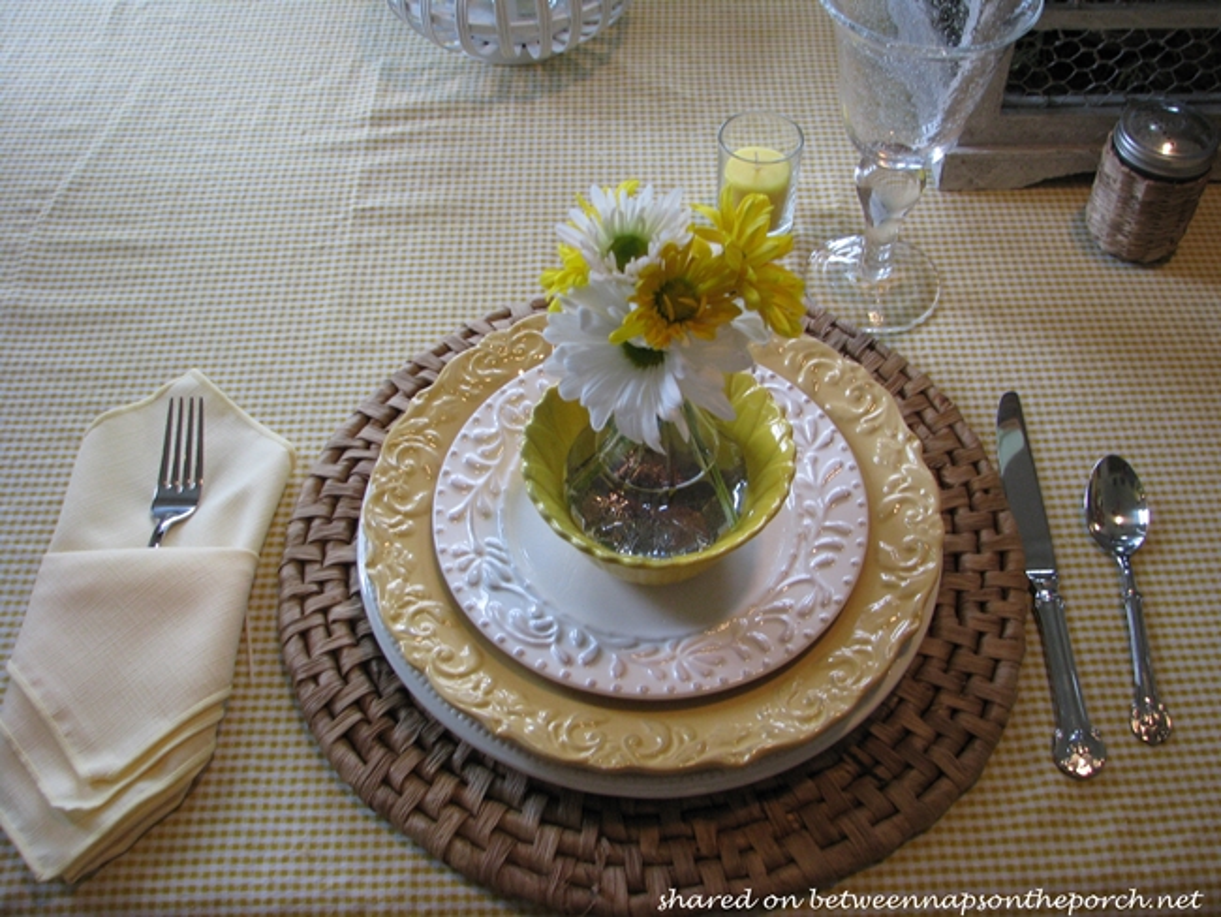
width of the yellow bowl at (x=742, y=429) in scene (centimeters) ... 13.0
